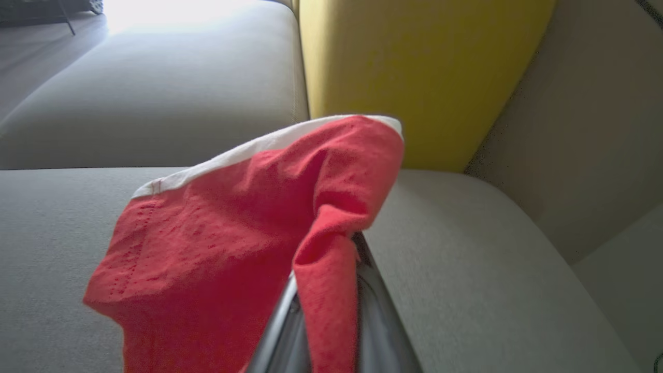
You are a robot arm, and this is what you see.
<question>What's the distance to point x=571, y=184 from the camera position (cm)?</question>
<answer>30.1 cm</answer>
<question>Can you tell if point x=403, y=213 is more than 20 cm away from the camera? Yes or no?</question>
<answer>Yes</answer>
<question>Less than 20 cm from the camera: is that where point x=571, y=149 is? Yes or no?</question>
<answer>No</answer>
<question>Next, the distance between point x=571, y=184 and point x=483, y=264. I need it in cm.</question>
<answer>15.2 cm</answer>
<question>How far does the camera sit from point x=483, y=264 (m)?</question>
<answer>0.280 m</answer>
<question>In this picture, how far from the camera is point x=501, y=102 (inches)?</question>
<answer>13.7 in</answer>
